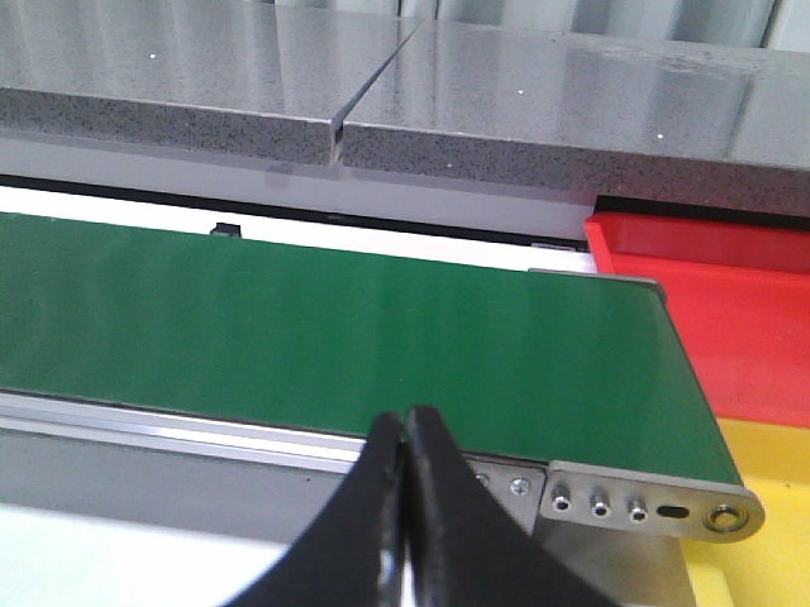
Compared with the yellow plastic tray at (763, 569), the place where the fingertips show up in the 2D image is higher.
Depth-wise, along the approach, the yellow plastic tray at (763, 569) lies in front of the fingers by 12.4 centimetres.
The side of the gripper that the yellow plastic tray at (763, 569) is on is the right.
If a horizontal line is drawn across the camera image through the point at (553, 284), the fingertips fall below it.
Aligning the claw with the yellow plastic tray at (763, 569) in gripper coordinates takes 16.0 centimetres to the right and 14.7 centimetres down.
